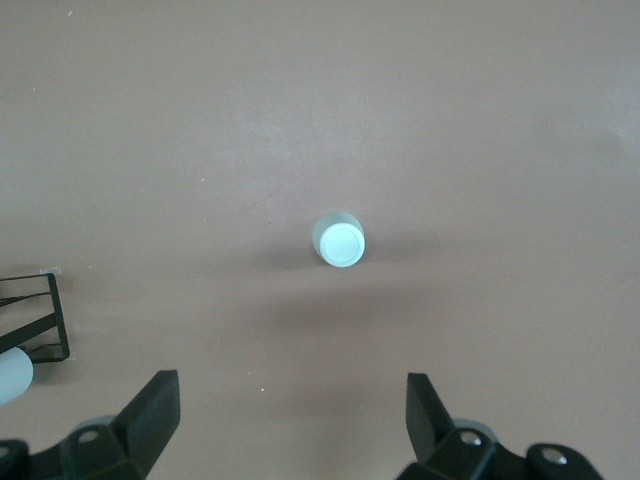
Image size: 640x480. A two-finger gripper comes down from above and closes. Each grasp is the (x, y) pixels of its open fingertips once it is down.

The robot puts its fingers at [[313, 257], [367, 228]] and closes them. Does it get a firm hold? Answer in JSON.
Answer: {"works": true}

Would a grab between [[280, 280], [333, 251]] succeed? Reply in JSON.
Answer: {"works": false, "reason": "finger_hits_object"}

